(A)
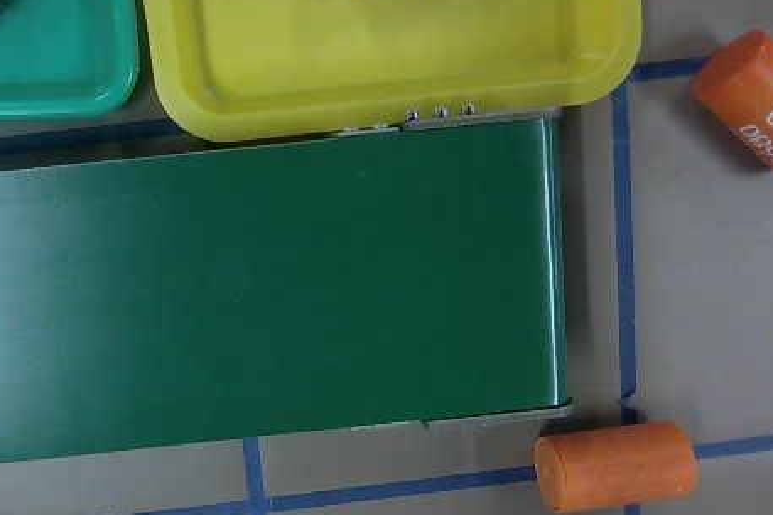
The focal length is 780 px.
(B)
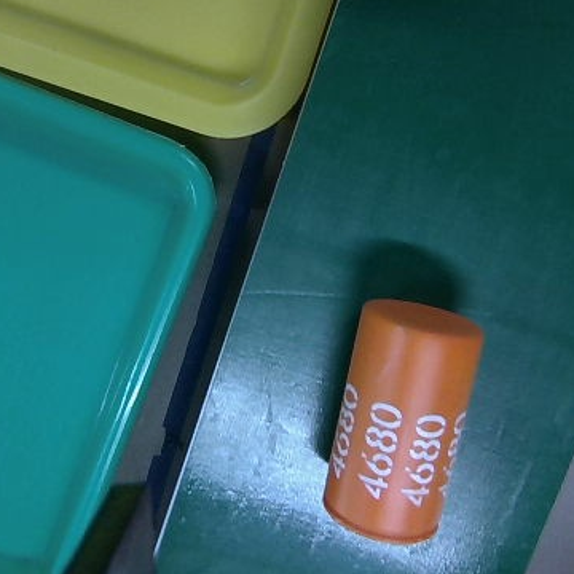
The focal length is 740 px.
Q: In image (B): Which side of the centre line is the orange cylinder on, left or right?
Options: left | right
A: right
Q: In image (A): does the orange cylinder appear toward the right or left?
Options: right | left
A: right
